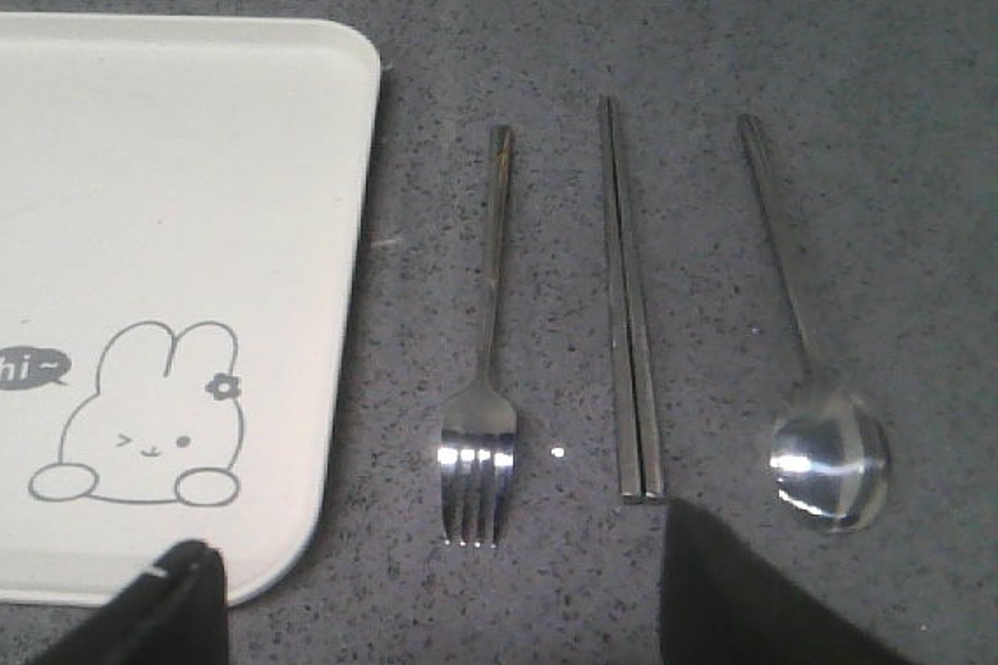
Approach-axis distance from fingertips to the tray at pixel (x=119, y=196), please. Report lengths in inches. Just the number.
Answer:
9.8
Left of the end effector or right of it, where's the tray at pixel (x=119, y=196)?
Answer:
left
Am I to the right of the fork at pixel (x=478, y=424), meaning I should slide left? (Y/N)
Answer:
N
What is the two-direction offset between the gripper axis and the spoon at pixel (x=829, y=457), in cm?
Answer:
right 12.2, down 5.5
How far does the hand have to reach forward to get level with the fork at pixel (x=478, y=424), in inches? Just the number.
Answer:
6.3
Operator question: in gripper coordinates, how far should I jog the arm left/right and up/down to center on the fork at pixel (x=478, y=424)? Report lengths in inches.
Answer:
right 0.4, down 1.9
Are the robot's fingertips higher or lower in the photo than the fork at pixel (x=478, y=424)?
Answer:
lower
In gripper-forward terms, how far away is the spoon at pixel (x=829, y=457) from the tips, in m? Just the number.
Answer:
0.151
